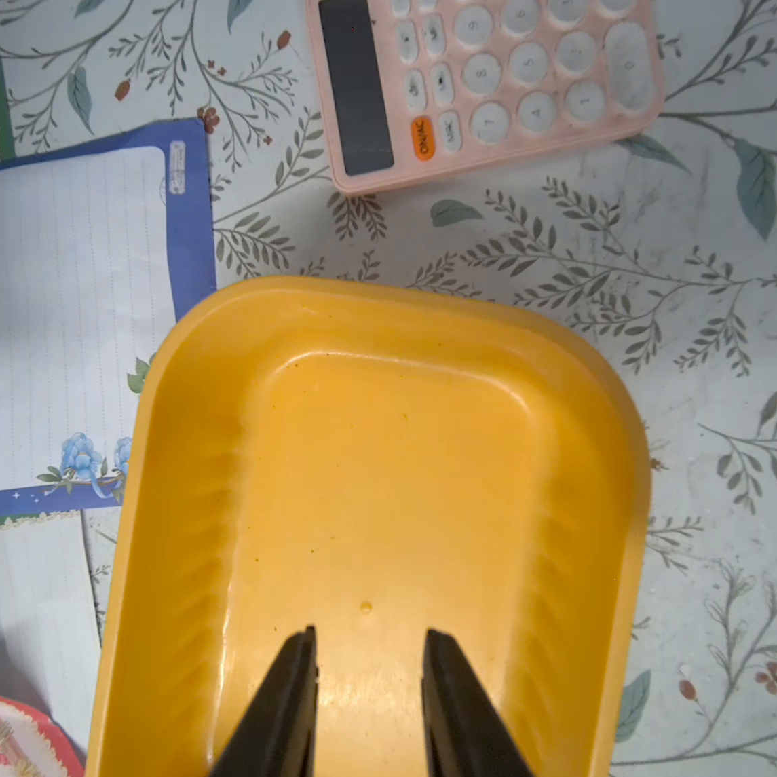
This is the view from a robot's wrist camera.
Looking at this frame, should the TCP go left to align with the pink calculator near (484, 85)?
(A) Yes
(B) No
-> B
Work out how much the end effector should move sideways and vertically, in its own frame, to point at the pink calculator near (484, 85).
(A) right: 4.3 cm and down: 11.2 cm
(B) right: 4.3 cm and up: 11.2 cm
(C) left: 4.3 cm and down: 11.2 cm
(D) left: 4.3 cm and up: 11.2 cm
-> B
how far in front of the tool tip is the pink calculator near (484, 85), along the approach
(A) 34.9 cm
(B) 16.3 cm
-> B
